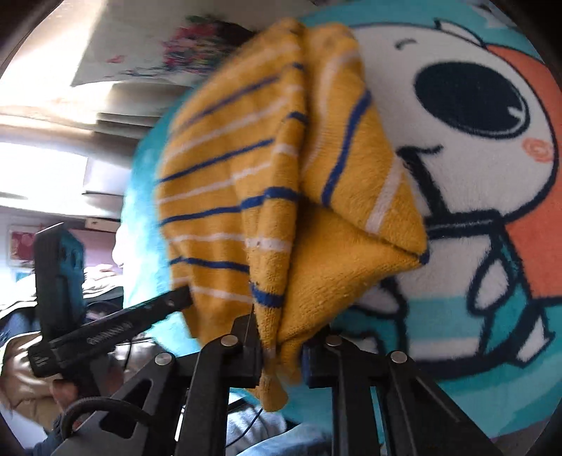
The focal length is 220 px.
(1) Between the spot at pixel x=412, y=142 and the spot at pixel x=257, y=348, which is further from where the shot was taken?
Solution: the spot at pixel x=412, y=142
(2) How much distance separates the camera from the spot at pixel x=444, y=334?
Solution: 3.8 inches
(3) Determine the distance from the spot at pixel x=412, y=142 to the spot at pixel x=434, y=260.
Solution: 3.1 inches
